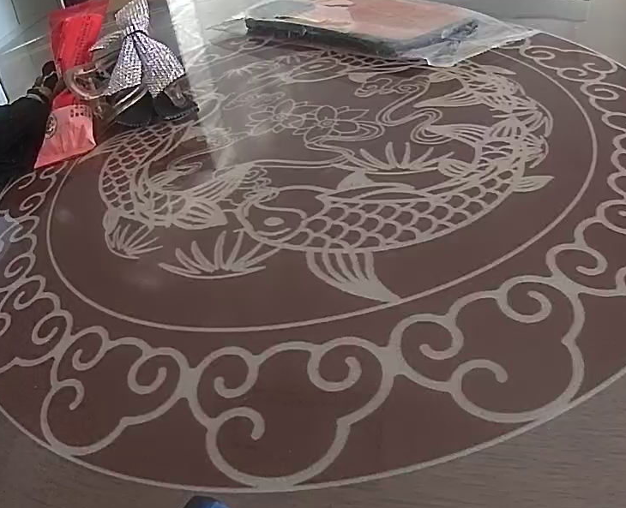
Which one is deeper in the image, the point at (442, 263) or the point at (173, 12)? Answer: point at (173, 12)
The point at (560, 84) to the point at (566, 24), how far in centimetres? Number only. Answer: 10.8
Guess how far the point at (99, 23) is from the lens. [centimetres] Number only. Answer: 30.9
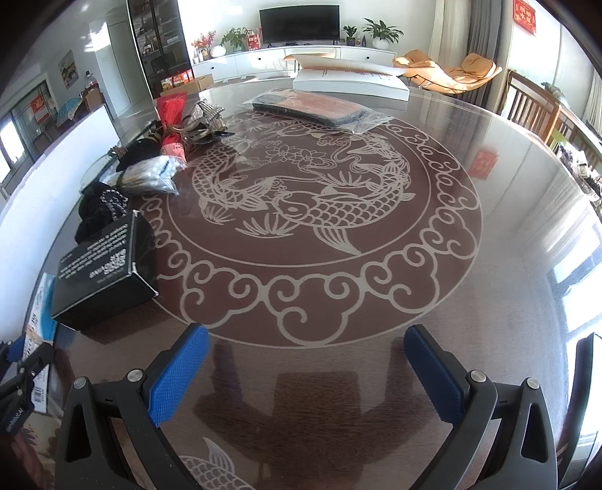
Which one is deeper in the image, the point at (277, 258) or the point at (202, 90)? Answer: point at (202, 90)
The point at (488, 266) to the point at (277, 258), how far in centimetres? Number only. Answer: 15.7
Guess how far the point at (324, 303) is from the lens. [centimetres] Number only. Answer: 13.1
